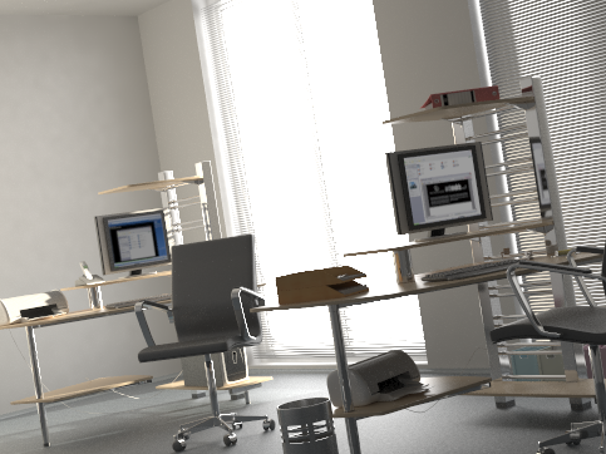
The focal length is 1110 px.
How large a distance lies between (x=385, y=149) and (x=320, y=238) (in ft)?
3.15

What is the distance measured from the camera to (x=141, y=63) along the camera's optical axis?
9.27m

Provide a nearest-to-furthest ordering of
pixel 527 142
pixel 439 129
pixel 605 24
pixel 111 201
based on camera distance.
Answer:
pixel 605 24
pixel 527 142
pixel 439 129
pixel 111 201

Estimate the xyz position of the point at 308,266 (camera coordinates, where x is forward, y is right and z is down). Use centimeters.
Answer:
(802, 4, 28)

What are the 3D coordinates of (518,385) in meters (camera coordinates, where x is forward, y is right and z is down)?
(5.24, 1.02, 0.75)

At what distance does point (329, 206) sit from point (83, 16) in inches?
109

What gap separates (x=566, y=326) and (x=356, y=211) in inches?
148

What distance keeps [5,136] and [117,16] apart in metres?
1.43

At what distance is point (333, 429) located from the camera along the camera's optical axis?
423 cm

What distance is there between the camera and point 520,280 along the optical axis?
6.52 m

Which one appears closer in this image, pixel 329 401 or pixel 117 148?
pixel 329 401

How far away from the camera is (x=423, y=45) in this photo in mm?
6791

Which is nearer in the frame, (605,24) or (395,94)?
(605,24)

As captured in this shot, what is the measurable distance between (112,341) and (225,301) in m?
3.03

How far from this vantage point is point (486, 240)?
18.0 ft

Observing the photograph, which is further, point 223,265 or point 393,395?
point 223,265

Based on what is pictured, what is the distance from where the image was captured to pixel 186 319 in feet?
20.2

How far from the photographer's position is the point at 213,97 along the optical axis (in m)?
8.71

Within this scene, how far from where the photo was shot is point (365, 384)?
4.48m

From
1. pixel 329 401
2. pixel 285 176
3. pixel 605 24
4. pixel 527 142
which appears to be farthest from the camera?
pixel 285 176

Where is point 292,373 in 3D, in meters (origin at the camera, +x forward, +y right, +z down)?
(8.16, -0.07, 1.07)

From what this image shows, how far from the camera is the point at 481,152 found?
204 inches

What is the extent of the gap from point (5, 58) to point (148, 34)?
122 centimetres
